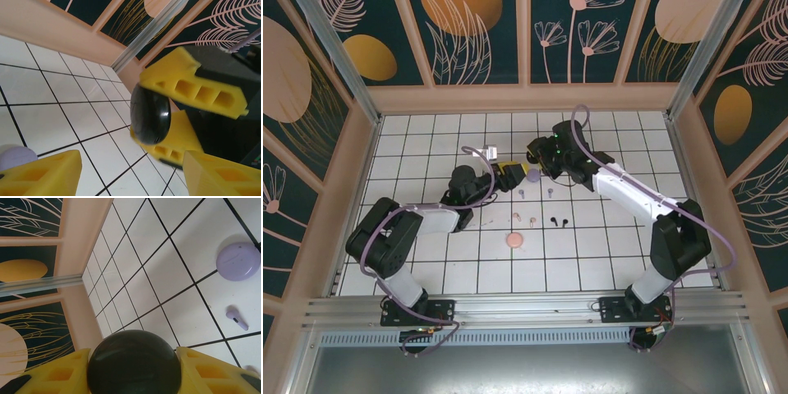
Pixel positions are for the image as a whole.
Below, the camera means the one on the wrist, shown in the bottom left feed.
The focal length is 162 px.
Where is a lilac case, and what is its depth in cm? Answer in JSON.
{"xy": [238, 261], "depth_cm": 19.6}
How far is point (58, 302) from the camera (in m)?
0.724
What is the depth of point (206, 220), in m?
0.237
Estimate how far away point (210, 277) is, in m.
0.250
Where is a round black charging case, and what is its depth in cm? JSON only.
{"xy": [134, 363], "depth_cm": 7.5}
